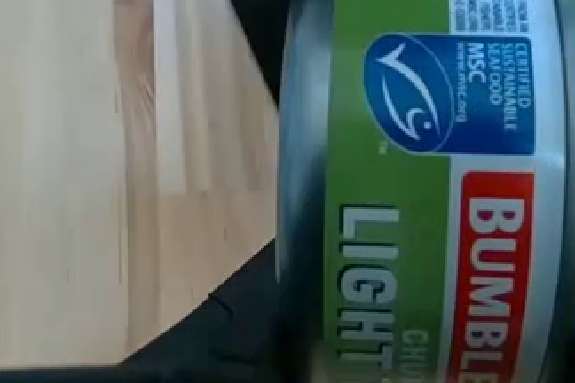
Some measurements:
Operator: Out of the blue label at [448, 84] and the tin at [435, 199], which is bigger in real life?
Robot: the tin
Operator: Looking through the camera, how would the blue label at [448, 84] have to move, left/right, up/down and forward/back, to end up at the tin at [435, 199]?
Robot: 0.2 cm to the left, 1.3 cm down, 0.1 cm back
